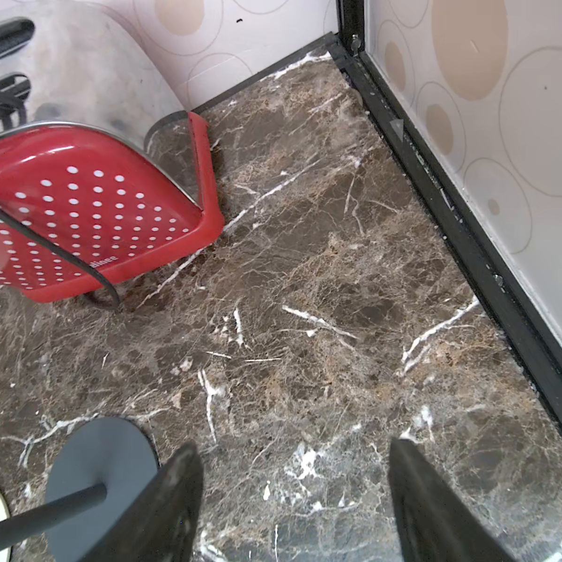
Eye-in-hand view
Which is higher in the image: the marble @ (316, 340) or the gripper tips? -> the marble @ (316, 340)
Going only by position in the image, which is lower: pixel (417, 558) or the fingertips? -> pixel (417, 558)
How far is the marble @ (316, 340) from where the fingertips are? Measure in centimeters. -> 23.1
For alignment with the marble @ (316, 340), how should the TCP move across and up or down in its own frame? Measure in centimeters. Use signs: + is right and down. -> 2.0, 11.0
